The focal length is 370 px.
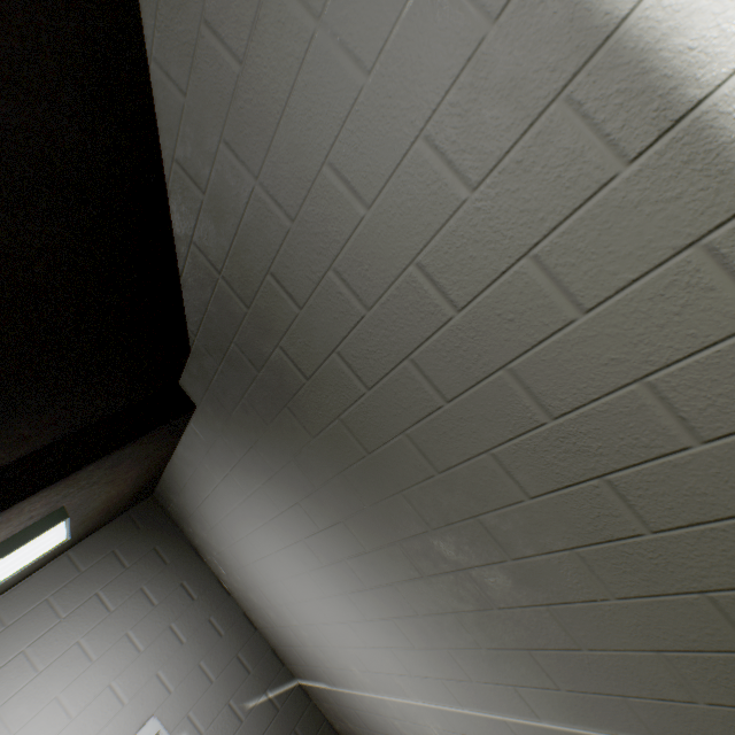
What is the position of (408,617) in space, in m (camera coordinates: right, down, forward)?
(0.17, 1.06, 1.57)

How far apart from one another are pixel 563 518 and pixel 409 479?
1.48 feet

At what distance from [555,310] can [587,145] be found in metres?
0.29

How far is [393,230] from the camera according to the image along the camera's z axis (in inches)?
34.9

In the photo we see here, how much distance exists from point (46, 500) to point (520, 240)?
1.95 meters

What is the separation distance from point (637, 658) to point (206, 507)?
89.3 inches

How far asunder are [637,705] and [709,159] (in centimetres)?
142

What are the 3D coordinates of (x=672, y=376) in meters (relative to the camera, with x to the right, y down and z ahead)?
(0.58, 0.02, 0.69)

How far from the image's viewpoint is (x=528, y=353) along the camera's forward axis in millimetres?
826

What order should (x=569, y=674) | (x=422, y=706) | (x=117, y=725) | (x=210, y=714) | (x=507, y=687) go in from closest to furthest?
(x=569, y=674)
(x=507, y=687)
(x=422, y=706)
(x=117, y=725)
(x=210, y=714)

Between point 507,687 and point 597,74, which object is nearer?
point 597,74

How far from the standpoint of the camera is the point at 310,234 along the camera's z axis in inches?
40.5

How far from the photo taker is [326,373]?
4.02 feet

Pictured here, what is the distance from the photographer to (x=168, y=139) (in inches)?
46.9

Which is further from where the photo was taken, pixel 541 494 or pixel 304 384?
pixel 304 384

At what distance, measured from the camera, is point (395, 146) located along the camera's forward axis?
0.80m

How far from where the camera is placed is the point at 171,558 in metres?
2.79

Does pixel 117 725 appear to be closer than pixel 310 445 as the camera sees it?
No

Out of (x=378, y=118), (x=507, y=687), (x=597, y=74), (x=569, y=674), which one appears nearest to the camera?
(x=597, y=74)

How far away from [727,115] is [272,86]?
35.7 inches

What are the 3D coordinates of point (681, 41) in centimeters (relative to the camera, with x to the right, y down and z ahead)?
(45, -47, 53)

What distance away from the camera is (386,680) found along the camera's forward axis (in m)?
1.94

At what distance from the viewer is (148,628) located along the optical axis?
2.53 meters
